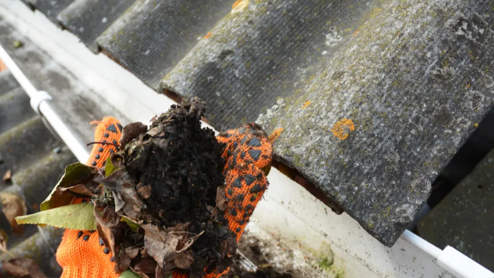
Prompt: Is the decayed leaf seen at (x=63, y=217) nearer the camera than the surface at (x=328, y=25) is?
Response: yes

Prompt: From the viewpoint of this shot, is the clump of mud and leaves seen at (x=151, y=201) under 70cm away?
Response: yes

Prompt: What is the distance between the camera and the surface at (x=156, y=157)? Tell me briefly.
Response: Depth: 35.5cm.

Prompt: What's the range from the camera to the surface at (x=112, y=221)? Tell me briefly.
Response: 37.4cm or so.

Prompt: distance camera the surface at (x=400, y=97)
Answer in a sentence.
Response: It's roughly 39.1cm from the lens.

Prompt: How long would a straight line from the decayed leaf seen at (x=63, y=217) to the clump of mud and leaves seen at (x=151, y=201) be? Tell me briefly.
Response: About 7.9cm apart.

